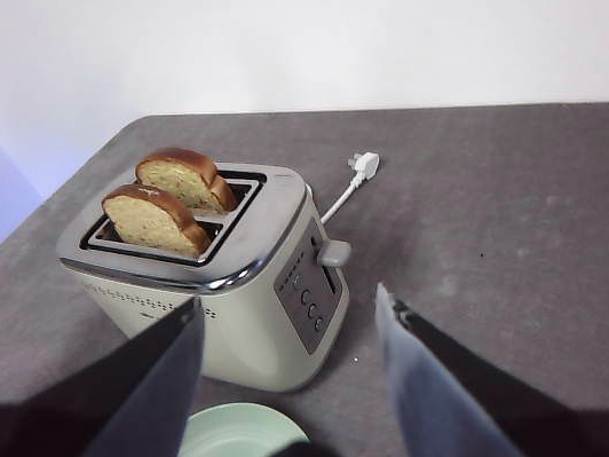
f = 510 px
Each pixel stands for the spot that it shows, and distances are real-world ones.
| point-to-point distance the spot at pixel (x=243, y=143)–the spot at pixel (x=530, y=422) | 34.0 in |
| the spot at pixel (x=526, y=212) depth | 23.3 in |
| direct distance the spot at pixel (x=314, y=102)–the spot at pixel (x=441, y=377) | 33.3 in |
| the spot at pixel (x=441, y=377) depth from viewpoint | 3.6 in |
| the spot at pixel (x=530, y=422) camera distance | 2.7 in |
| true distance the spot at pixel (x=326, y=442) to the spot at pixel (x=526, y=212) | 13.2 in |
